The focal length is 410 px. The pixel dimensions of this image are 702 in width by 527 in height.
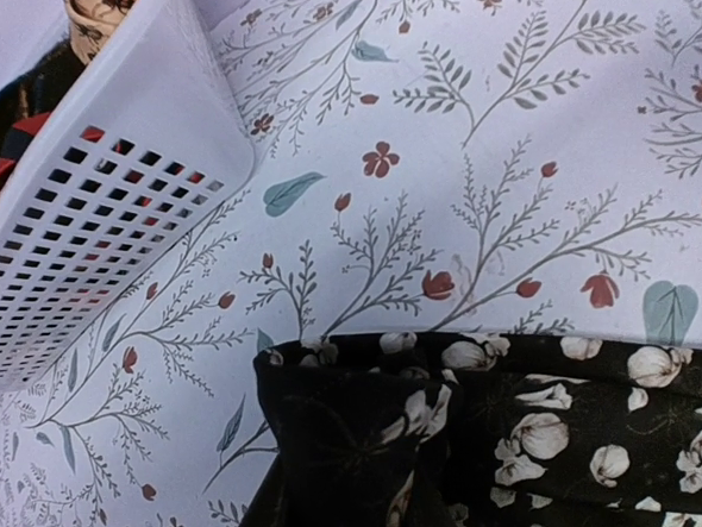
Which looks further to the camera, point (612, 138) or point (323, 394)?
point (612, 138)

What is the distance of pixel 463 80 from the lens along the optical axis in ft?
0.524

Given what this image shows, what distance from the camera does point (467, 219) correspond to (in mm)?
140

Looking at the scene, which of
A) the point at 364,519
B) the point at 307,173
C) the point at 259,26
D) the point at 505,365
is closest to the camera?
the point at 364,519

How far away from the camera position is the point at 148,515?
0.537 ft

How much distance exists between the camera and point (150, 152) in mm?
133

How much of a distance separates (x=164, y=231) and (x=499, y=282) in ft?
0.498

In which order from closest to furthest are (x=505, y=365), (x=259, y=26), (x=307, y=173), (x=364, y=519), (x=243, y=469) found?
(x=364, y=519), (x=505, y=365), (x=243, y=469), (x=307, y=173), (x=259, y=26)

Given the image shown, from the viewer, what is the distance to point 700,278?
3.79 inches

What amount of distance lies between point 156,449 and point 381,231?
0.502ft

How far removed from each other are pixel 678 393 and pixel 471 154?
0.111m

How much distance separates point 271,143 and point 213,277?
2.92 inches

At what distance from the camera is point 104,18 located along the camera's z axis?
161 millimetres

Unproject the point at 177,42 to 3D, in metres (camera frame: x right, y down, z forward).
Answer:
(-0.060, -0.077, 0.118)

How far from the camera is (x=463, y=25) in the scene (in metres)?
0.170

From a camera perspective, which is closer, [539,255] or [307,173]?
[539,255]

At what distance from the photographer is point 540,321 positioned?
11.8 cm

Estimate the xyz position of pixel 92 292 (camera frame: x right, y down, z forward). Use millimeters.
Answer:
(-140, 15, 189)

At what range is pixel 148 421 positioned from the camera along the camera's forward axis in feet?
0.595

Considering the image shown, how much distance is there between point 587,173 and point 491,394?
0.272 ft

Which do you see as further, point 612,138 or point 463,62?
point 463,62

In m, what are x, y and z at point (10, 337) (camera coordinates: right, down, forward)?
(-0.194, 0.042, 0.172)

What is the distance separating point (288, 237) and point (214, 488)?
116 millimetres
